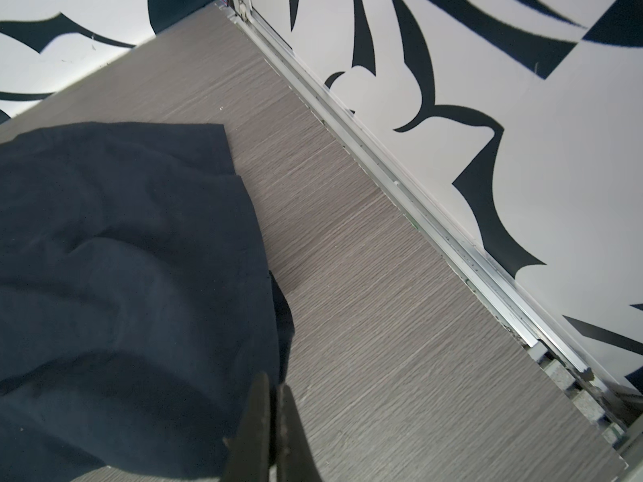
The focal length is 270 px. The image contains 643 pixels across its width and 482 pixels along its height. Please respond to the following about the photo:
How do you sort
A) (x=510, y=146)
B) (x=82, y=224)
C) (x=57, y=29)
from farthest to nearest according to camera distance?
(x=57, y=29) > (x=82, y=224) > (x=510, y=146)

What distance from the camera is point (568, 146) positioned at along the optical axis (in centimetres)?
21.8

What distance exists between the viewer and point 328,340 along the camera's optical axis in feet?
0.882

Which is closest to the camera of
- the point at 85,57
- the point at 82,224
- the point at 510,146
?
the point at 510,146

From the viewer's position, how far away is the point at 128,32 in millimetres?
403

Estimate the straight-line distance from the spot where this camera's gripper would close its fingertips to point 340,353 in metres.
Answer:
0.181

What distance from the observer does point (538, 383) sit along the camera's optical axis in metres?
0.265

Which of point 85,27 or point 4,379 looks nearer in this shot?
point 4,379

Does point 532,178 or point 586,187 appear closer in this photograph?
point 586,187

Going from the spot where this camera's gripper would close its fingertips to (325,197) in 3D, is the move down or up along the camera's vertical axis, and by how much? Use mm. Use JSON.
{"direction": "up", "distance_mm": 99}

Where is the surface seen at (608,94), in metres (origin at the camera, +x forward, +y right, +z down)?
(0.186, 0.172, -0.082)

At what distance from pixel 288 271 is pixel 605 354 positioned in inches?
11.82

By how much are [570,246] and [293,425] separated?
0.941ft

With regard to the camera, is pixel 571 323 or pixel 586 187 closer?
pixel 586 187

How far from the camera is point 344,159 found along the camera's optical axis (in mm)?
338

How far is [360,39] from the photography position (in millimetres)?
304

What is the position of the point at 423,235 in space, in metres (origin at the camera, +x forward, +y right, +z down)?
(0.311, 0.109, -0.005)

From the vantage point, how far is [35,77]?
36.3 cm

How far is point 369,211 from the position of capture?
0.317 m

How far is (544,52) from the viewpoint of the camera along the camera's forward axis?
0.197 metres

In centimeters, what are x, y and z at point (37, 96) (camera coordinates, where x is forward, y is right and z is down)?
(37.9, -45.2, -21.6)

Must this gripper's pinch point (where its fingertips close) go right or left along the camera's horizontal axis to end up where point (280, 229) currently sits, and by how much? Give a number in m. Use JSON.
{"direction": "left", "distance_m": 0.038}

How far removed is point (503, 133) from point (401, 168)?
0.108m

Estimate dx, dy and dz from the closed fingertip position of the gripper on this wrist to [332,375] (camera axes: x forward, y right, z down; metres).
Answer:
(0.165, 0.020, 0.069)

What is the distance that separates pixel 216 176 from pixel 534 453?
39.6cm

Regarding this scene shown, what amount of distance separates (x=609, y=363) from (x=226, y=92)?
1.655 feet

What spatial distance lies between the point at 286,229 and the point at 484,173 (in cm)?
20.2
